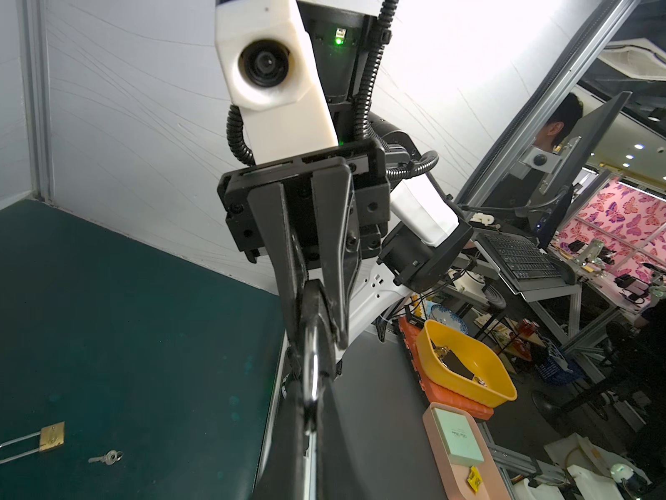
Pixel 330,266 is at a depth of 13.0 centimeters.
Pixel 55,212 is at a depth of 64.5 centimeters.
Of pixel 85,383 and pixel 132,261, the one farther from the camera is pixel 132,261.
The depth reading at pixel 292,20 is 10.0 centimeters.
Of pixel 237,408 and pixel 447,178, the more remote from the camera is pixel 447,178.
